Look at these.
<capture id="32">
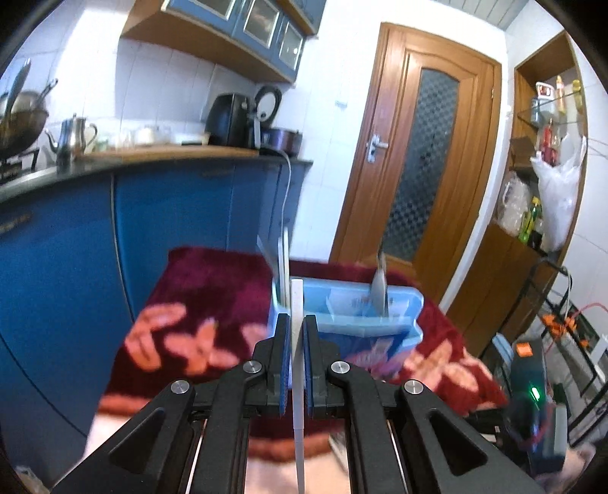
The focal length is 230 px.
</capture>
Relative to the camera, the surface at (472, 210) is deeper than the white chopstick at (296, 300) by 102 cm.
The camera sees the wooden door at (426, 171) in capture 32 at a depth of 119 cm.
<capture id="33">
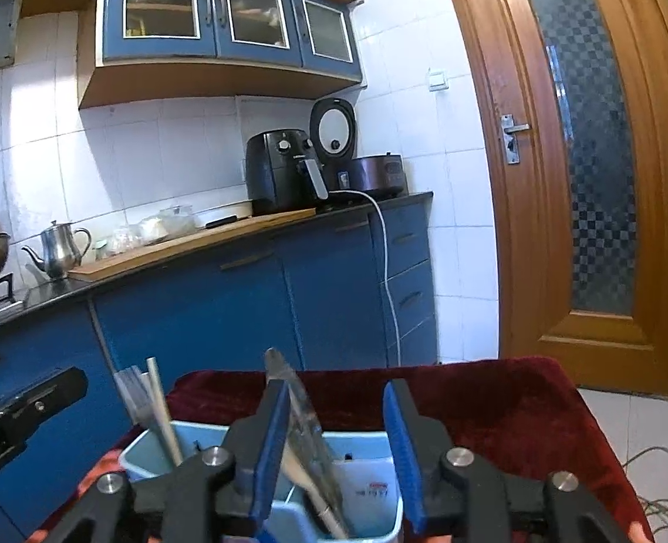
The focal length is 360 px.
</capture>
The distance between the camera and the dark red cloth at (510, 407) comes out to 35 cm.
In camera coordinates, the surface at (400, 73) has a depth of 132 cm.
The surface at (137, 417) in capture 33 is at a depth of 23 cm.
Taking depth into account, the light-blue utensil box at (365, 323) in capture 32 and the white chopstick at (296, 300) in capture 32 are 11 cm apart.
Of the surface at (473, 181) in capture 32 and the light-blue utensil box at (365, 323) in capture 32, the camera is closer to the light-blue utensil box at (365, 323) in capture 32.
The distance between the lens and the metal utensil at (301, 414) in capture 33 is 21 cm.
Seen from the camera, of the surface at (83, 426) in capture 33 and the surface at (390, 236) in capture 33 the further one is the surface at (390, 236) in capture 33.
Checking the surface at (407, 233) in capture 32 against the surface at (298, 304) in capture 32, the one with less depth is the surface at (298, 304) in capture 32.
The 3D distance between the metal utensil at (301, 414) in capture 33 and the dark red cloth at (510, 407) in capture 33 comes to 26 cm.
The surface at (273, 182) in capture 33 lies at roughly 111 cm from the camera.
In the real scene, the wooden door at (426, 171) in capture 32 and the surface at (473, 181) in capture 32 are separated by 33 cm, point to point.
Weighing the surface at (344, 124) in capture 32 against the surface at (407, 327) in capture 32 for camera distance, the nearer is the surface at (407, 327) in capture 32.
